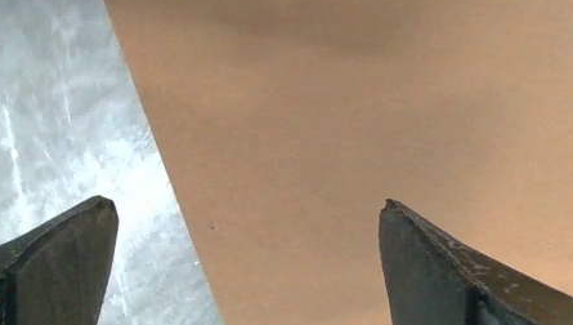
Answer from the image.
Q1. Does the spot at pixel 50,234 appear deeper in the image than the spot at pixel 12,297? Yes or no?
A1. yes

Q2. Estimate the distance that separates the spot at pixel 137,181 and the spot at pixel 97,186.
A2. It's about 1.8 cm.

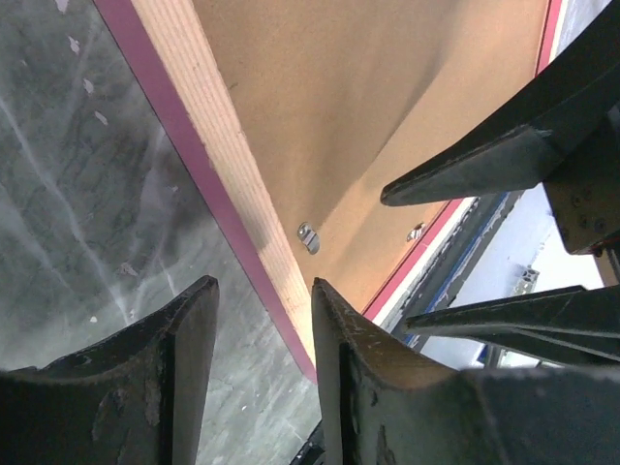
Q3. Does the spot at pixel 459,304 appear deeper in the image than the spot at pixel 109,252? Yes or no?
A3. yes

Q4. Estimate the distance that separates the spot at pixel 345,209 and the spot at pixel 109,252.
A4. It's about 12.0 cm.

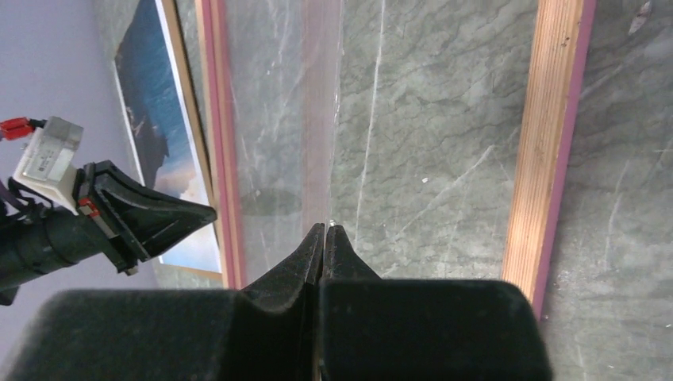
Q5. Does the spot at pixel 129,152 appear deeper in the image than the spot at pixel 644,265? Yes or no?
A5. yes

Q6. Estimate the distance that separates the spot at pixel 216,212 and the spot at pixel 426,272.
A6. It's about 26.8 cm.

